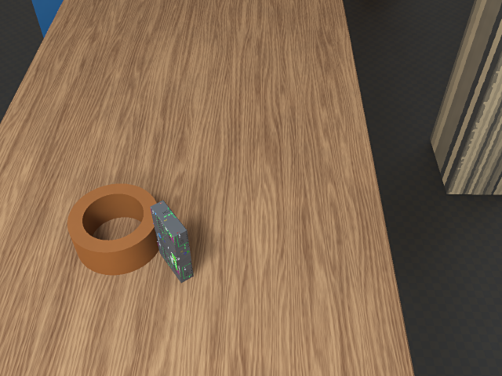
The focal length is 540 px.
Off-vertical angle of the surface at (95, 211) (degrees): 0
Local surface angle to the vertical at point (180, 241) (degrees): 0
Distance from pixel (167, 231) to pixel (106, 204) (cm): 14
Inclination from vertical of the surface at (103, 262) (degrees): 0
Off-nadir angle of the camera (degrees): 43
